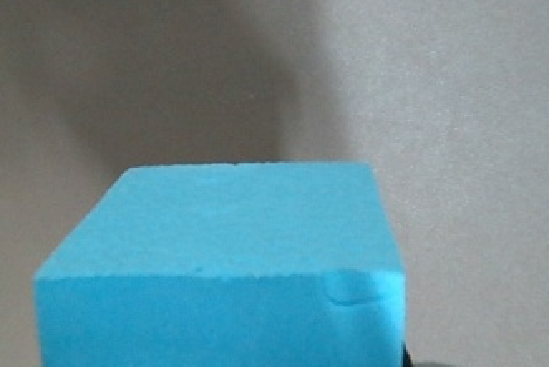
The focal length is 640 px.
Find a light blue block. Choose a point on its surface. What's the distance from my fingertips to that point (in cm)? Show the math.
Where the fingertips would meet: pixel (248, 324), depth ~ 16.4 cm
Light blue block: pixel (223, 304), depth ~ 10.2 cm
Forward = object depth - fingertip depth = 10.2 - 16.4 = -6.2 cm
Right of the fingertips ~ 0.0 cm
Down from the fingertips ~ -2.6 cm
Straight-line distance = sqrt(forward**2 + right**2 + down**2) = sqrt((-6.2)**2 + 0.0**2 + (-2.6)**2) = 6.7 cm
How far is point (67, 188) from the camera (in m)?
0.23
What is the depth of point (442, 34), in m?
0.23
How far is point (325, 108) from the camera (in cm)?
23.1
